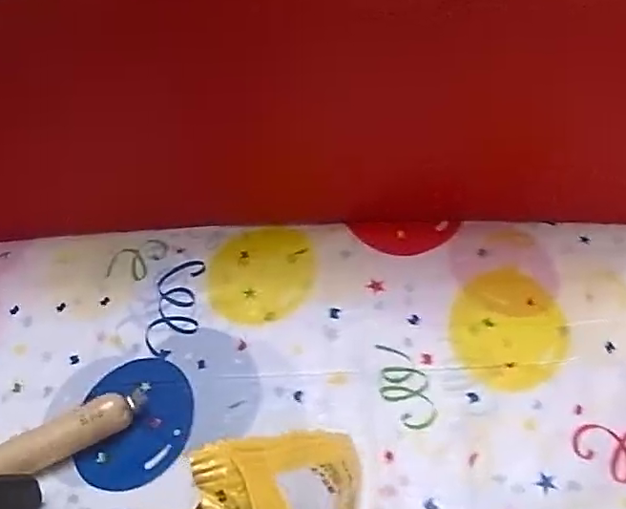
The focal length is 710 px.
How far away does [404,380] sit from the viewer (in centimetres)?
20.5

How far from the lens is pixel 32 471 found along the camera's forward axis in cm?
18.7

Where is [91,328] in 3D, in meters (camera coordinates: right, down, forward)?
(-0.074, 0.023, 0.229)

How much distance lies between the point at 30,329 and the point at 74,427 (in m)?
0.05

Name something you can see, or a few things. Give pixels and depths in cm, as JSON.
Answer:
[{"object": "stick", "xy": [77, 424], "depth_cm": 19.4}, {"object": "box", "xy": [308, 106], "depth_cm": 21.1}, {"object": "crumpled yellow snack packet", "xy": [279, 497], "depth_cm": 12.8}]

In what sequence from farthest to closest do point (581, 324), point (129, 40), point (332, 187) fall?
1. point (332, 187)
2. point (581, 324)
3. point (129, 40)

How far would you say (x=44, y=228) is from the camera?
0.26m

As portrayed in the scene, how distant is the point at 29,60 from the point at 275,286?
10.7 centimetres

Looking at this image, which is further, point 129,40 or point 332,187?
point 332,187

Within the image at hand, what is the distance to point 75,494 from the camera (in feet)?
0.62

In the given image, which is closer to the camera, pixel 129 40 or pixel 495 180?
pixel 129 40

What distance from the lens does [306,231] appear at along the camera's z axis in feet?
0.82

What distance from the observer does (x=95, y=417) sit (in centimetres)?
19.6

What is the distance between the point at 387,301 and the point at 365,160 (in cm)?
4.5

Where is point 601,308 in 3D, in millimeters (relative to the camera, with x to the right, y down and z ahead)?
(93, 15, 217)

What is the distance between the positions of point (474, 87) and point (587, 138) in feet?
0.14

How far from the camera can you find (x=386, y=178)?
233 millimetres

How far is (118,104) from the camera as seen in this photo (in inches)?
8.32
